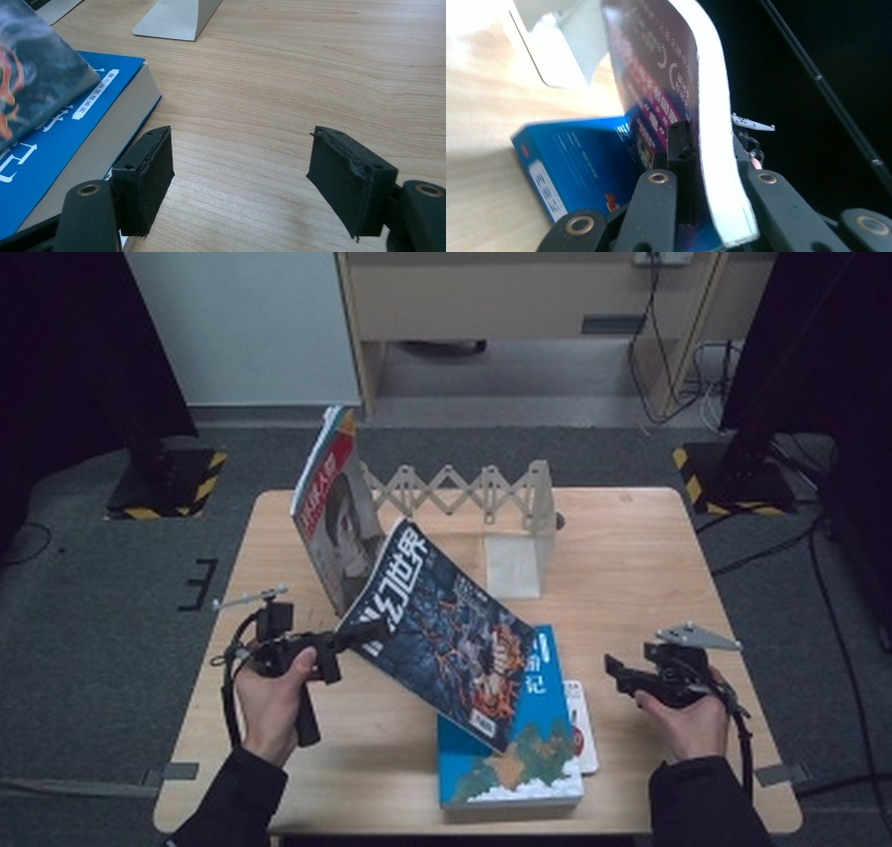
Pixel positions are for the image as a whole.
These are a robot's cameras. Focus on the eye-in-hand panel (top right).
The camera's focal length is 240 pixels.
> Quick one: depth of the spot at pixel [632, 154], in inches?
12.8
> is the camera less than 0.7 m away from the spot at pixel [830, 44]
No.
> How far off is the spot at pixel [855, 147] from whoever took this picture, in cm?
101.7
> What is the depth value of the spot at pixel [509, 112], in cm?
26.2
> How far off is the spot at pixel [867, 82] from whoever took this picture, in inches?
38.3
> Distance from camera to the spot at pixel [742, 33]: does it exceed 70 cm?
Yes.
